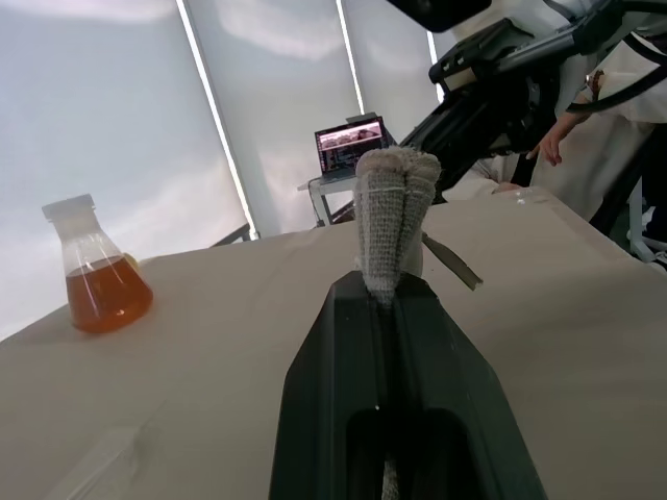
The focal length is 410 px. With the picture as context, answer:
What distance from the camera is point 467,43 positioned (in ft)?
0.614

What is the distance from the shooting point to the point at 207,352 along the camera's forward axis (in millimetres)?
382

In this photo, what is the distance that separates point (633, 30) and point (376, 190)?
0.191 m

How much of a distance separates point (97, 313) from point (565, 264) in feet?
1.713

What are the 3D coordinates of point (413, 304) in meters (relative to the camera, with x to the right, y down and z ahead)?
(0.014, 0.009, 0.074)

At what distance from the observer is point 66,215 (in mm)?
480

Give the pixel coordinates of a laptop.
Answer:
[349, 139]

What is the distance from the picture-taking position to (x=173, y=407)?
0.310 m

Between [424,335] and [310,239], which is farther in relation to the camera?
[310,239]

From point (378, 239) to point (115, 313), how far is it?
520 millimetres

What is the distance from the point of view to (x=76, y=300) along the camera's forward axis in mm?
502

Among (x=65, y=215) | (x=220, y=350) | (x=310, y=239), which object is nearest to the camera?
(x=220, y=350)

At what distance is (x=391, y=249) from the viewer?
0.081 meters

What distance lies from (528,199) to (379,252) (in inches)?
22.65

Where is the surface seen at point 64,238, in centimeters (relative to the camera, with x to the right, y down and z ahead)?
(-32.3, -1.7, 48.6)

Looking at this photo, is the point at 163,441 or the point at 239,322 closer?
the point at 163,441

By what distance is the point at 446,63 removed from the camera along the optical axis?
0.631 ft

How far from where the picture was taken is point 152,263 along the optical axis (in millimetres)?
805
